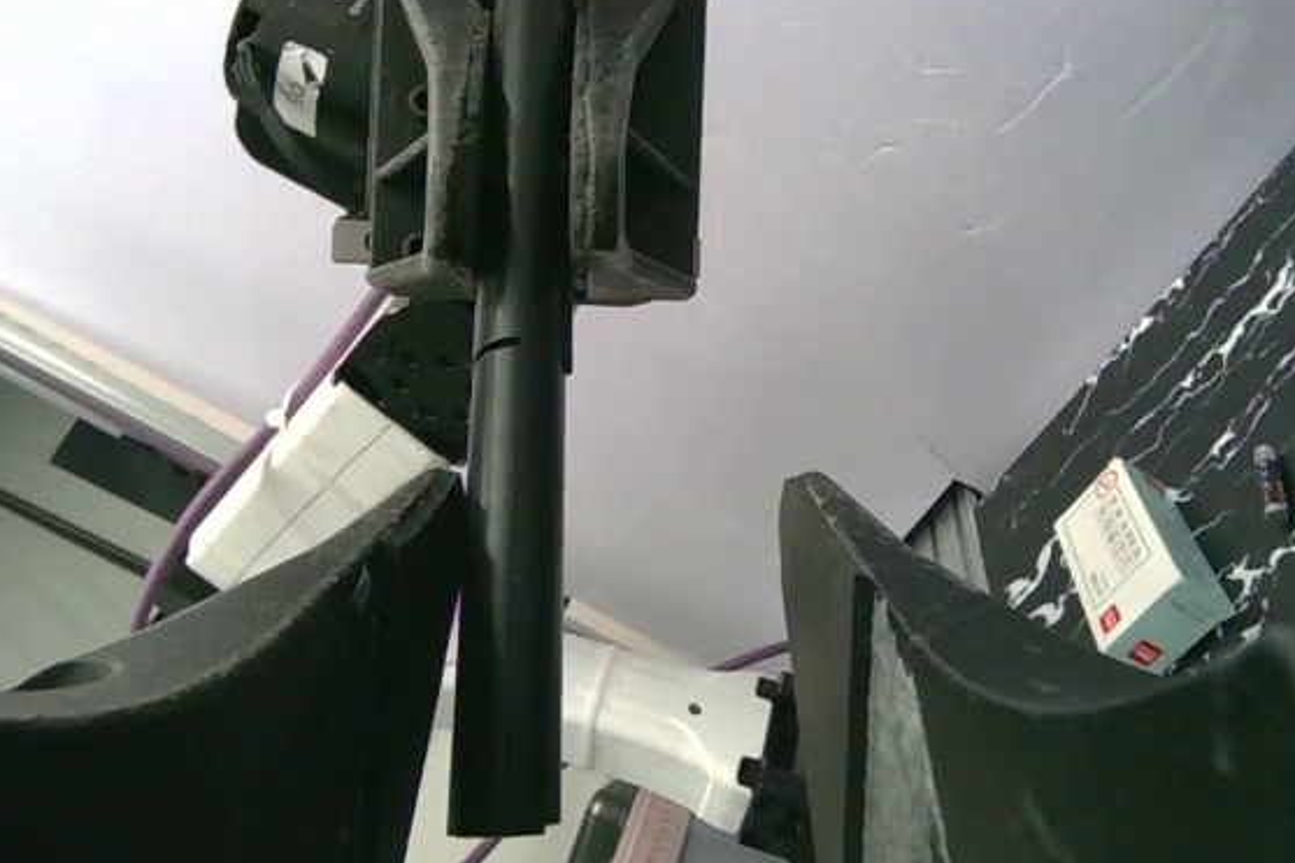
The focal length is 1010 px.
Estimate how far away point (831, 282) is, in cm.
72.1
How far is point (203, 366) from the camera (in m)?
0.824
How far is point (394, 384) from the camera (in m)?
0.343
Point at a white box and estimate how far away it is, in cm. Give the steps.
Location: (1152, 594)
Edges: (1081, 600), (1191, 535)
Size in the image = √((1191 − 1081)² + (600 − 535)²) = 128 px
Real size ≈ 6.2 cm
Depth = focal length × real size / size in the image = 1010 × 6.2 / 128 = 48.9 cm
